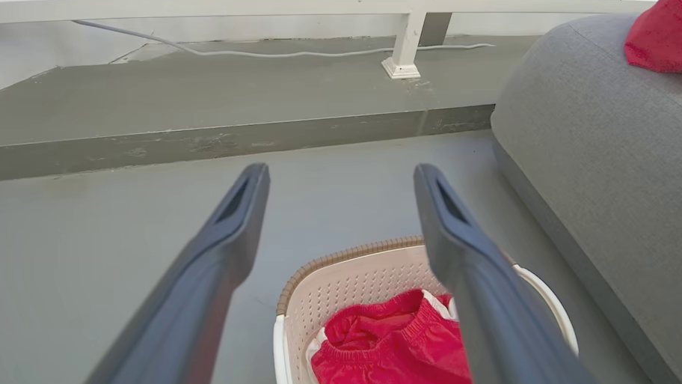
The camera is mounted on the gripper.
**Question:** Tell me the distance between the camera and the point at (259,322). (Unit: meters)
**Answer:** about 0.509 metres

**Question:** Tell me the distance between the camera and the point at (678,7). (Unit: meters)
**Answer:** about 0.377 metres

**Question:** Tell me the distance between the camera and the point at (274,14). (Unit: meters)
**Answer:** about 0.639 metres

